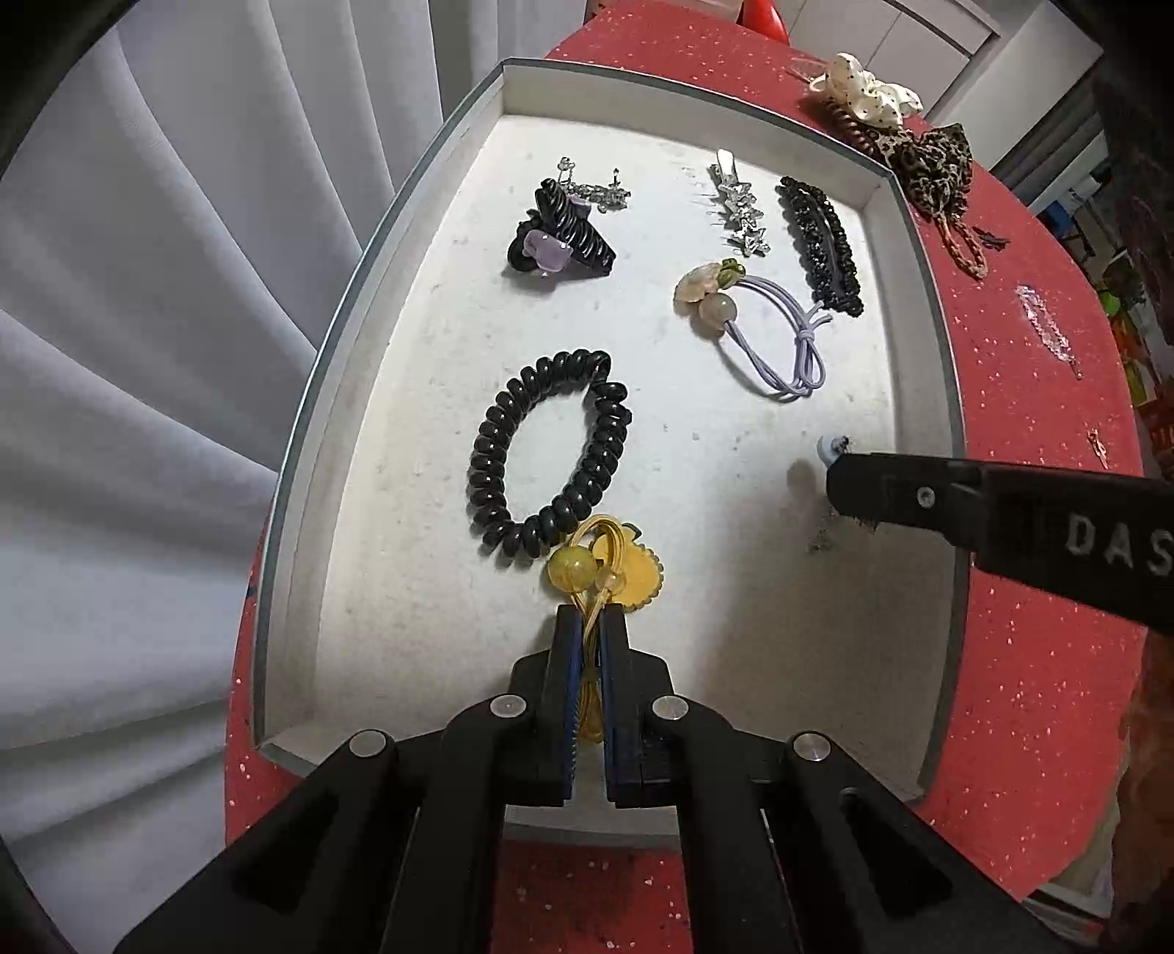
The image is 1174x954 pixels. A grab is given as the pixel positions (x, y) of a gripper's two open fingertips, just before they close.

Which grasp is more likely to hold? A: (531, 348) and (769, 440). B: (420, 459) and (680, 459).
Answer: B

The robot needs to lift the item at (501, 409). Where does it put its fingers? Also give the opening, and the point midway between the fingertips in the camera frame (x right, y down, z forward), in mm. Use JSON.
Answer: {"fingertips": [[436, 461], [665, 451]], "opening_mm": 69, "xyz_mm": [-12, -13, 132]}

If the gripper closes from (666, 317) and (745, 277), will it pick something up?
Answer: Yes

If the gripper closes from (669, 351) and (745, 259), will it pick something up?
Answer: Yes

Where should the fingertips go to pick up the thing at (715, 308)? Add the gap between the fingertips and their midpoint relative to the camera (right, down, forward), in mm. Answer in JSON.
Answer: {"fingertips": [[702, 346], [754, 290]], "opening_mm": 37, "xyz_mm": [49, -65, 144]}

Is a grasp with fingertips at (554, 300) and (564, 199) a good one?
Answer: Yes

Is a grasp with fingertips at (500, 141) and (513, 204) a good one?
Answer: No

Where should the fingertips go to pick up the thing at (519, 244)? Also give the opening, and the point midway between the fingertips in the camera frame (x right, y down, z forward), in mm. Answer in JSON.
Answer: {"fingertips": [[519, 213], [601, 278]], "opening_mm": 43, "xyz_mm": [-11, -89, 138]}

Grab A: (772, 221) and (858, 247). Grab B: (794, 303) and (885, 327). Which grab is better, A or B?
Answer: A

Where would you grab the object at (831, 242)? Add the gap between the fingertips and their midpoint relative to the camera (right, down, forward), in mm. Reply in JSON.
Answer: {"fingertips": [[774, 223], [856, 245]], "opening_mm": 48, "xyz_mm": [106, -123, 163]}

